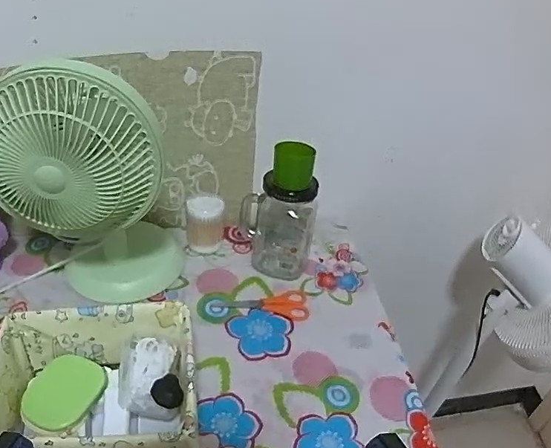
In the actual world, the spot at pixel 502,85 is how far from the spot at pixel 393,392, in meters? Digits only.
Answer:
0.537
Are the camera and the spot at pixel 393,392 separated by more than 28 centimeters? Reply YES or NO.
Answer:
YES
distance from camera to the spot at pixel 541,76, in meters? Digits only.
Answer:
0.688
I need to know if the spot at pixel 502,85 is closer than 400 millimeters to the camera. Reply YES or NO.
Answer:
NO
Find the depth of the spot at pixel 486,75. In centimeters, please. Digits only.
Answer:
67.6
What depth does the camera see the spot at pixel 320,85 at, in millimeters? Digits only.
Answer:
646
